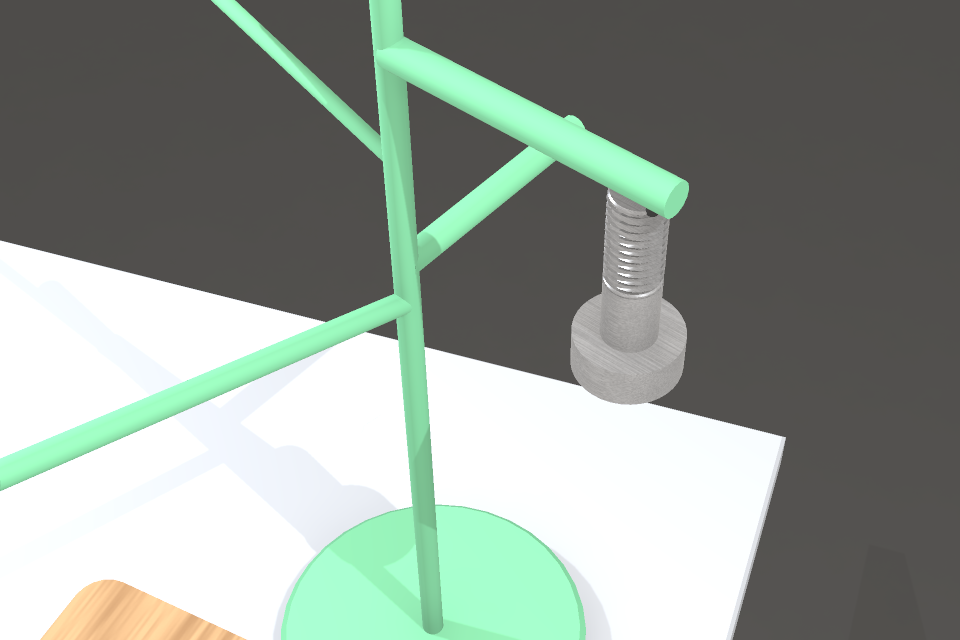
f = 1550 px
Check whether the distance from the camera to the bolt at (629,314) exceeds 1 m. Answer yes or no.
no
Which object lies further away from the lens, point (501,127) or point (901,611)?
point (901,611)
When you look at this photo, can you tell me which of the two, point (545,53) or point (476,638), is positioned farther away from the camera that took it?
point (545,53)
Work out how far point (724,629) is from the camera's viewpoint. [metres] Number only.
0.770
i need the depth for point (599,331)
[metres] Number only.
0.509
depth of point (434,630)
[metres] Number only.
0.750
